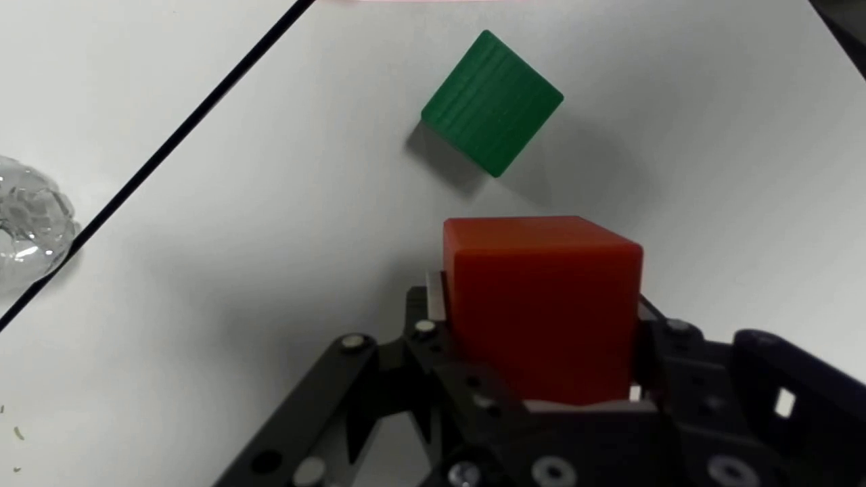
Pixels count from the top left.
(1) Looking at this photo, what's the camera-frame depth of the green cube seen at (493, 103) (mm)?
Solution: That's 218 millimetres.
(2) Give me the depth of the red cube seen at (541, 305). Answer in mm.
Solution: 130 millimetres or so.
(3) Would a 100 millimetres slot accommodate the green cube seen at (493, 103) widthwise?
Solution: yep
